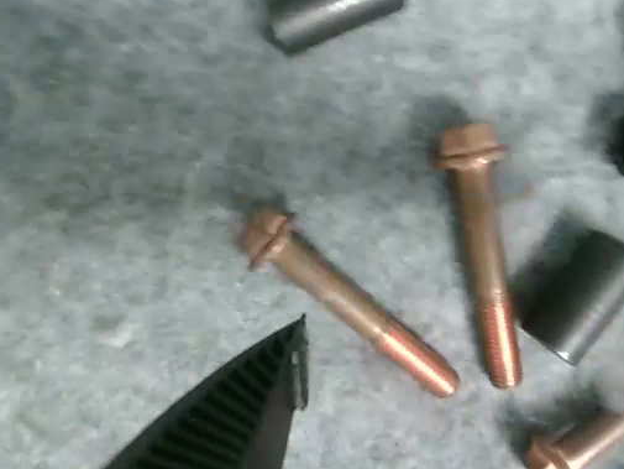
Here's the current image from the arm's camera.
1. What depth would a depth sensor at the camera report for the bolt near column 351, row 305?
14.9 centimeters.
2. When you look at this picture and think about how far things are from the camera, which would you say is nearer, the dark sleeve near column 580, row 292 or pixel column 260, row 399?
Pixel column 260, row 399 is nearer.
3. Please report the distance between the lens and pixel column 575, row 275.
The camera is 14.5 centimeters from pixel column 575, row 275.
4. Find the depth of pixel column 552, row 166.
About 15.3 centimeters from the camera.
5. How far is pixel column 183, row 248 from me, looking through this camera?
15.7 centimeters.
6. Work out how far pixel column 162, row 52 is from the camera's viewpoint.
15.2 centimeters, roughly.
7. Depth to pixel column 347, row 187, please.
I'd estimate 15.4 centimeters.
